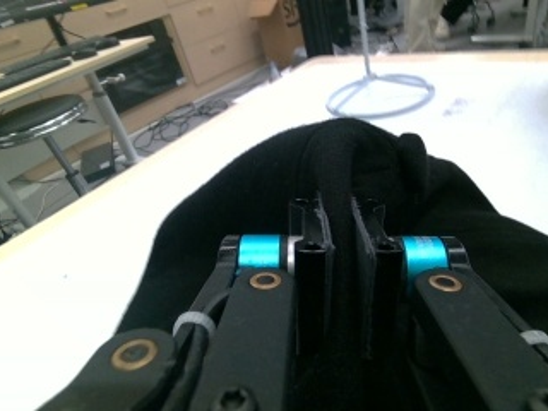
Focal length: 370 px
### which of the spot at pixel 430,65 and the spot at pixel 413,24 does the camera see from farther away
Looks like the spot at pixel 413,24.

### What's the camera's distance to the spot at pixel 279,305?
About 6.5 centimetres from the camera.

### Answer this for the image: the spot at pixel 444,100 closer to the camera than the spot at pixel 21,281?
No.

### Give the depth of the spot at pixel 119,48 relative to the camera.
Approximately 151.7 centimetres.

